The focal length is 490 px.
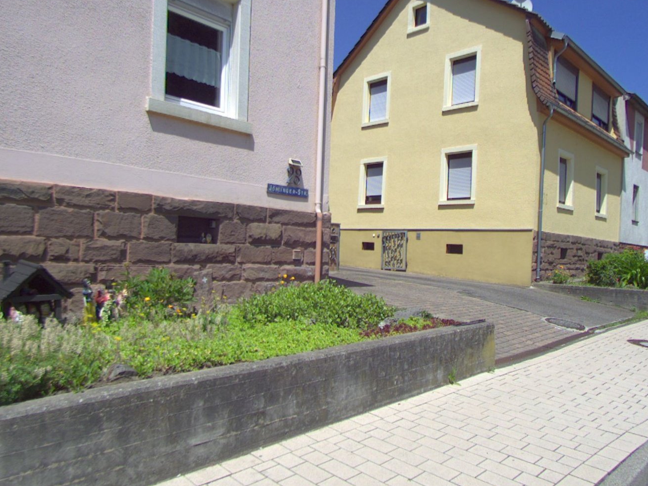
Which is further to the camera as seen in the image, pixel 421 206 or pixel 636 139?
pixel 636 139

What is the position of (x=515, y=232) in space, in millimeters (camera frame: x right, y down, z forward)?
(5323, -280, 13744)

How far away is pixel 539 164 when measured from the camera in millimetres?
13509

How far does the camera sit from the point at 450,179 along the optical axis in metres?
15.5

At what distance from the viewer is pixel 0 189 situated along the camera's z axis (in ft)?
15.0

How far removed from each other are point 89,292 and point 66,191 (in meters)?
1.02

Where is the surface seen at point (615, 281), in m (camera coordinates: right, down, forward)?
(8.38, 1.07, 14.20)

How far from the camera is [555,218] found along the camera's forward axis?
543 inches

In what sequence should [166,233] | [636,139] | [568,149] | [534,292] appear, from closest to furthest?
[166,233], [534,292], [568,149], [636,139]

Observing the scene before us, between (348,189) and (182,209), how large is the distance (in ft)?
42.0

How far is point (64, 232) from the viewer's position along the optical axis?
5.03 metres

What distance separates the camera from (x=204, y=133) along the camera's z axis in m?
6.21

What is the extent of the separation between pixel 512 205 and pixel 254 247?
31.4 ft

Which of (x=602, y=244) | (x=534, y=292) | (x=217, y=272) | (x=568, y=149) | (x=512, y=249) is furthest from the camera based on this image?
(x=602, y=244)

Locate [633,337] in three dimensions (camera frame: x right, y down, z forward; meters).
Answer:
(5.16, 1.51, 8.22)

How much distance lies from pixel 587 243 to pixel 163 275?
49.0 feet

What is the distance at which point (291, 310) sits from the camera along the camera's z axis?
4.71 metres

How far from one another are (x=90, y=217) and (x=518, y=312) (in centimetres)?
754

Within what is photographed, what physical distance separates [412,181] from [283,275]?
1021 centimetres

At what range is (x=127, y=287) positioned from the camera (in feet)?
15.6

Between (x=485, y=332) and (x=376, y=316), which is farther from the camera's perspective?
(x=485, y=332)

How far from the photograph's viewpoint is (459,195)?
50.0 feet

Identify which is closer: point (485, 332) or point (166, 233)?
point (166, 233)
